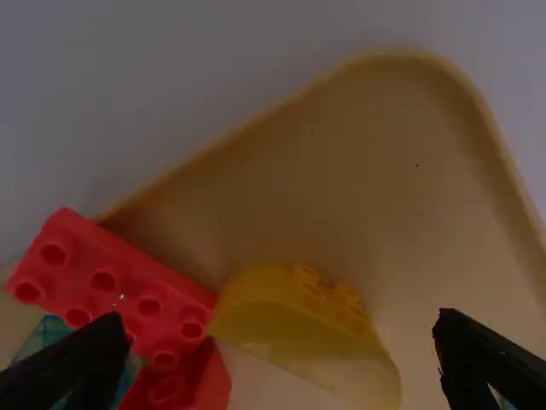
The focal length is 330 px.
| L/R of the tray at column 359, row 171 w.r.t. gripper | Right |
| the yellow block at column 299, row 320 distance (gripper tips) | 0.7cm |
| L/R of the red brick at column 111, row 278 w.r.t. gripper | Left |
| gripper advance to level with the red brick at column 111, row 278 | 1.7cm |
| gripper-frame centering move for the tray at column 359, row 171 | Right 2.8cm / up 3.2cm |
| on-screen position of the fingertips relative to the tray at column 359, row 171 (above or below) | Below |
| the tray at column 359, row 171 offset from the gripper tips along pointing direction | 4.4cm |
